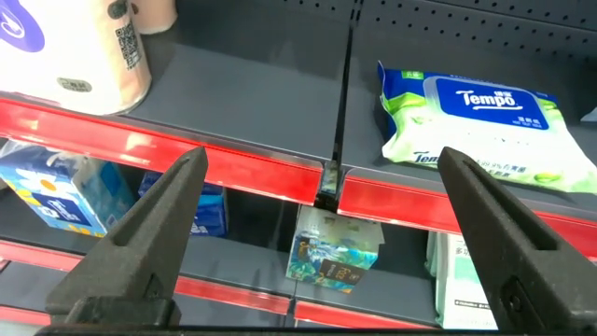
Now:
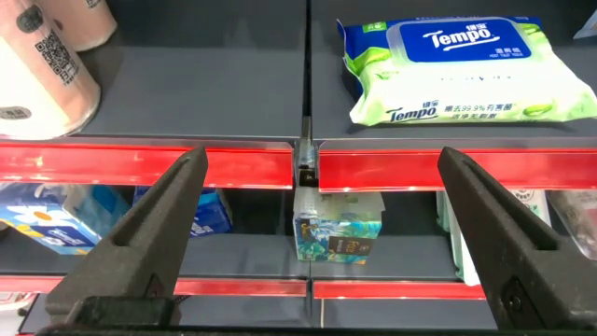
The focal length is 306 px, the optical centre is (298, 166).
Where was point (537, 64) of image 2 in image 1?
[552, 137]
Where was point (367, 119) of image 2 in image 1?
[396, 155]
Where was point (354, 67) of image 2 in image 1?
[389, 107]
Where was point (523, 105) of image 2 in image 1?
[535, 171]
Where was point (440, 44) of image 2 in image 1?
[470, 102]
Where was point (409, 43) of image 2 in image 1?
[443, 96]
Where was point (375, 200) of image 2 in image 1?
[375, 232]
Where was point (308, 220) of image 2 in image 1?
[308, 239]
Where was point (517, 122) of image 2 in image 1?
[526, 185]
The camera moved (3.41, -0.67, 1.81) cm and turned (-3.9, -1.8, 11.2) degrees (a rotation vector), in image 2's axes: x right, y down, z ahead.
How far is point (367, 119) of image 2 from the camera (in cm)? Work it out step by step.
Match in image 1: (396, 155)
Lens distortion: small
With the camera's turn undone = (396, 155) rotated by (3.9, 1.8, -11.2) degrees = (401, 114)
Disparity in x = 401 - 367 = 34 px
Pixels from centre = 401 - 298 = 103 px
Depth = (focal length × move right - pixels from centre × move ahead) / disparity = (306 × 3.41 - 103 × 1.81) / 34 = (1043.46 - 186.43) / 34 = 857.03 / 34 = 25.2 cm
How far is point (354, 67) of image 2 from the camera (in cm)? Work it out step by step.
Match in image 1: (389, 107)
Lens distortion: small
With the camera's turn undone = (389, 107) rotated by (3.9, 1.8, -11.2) degrees = (386, 66)
Disparity in x = 386 - 354 = 32 px
Pixels from centre = 386 - 298 = 88 px
Depth = (focal length × move right - pixels from centre × move ahead) / disparity = (306 × 3.41 - 88 × 1.81) / 32 = (1043.46 - 159.28) / 32 = 884.18 / 32 = 27.6 cm
